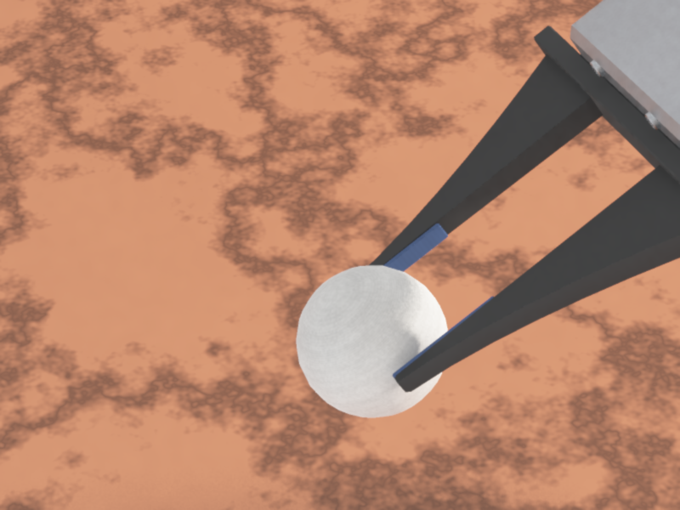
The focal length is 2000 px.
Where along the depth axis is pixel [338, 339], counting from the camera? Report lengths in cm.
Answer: Around 50.6 centimetres.
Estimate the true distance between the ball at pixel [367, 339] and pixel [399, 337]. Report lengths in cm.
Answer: Roughly 0.8 centimetres.
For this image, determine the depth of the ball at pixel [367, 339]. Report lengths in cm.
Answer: 50.4 centimetres from the camera.
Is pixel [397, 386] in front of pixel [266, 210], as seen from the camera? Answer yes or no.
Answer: yes
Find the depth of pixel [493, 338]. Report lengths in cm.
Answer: Close to 49.9 centimetres.
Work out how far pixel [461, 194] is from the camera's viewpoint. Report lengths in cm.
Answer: I'd estimate 53.9 centimetres.
